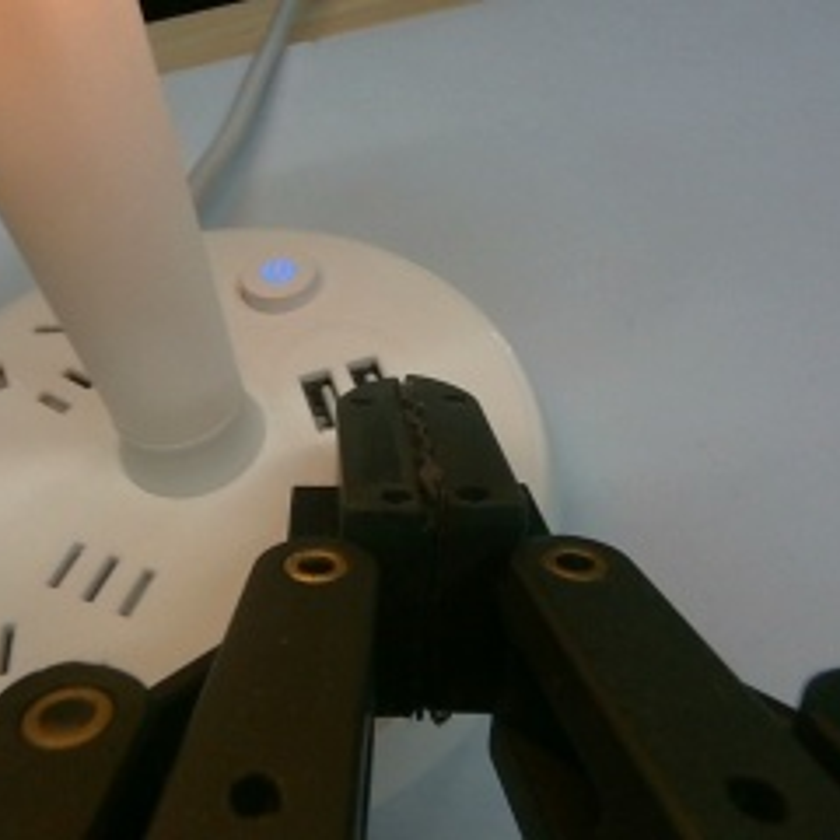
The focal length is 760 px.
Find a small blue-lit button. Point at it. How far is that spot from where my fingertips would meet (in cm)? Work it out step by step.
Where the fingertips would meet: pixel (394, 470), depth ≈ 11.4 cm
Small blue-lit button: pixel (281, 281), depth ≈ 14.8 cm
Ahead = object depth − fingertip depth = 14.8 − 11.4 = 3.4 cm
Right of the fingertips ≈ -1.9 cm
Down from the fingertips ≈ -3.4 cm
Straight-line distance = √(ahead² + right² + down²) = √(3.4² + (-1.9)² + (-3.4)²) = 5.2 cm
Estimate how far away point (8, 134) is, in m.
0.078
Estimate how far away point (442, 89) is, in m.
0.248
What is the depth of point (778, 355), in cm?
16.4
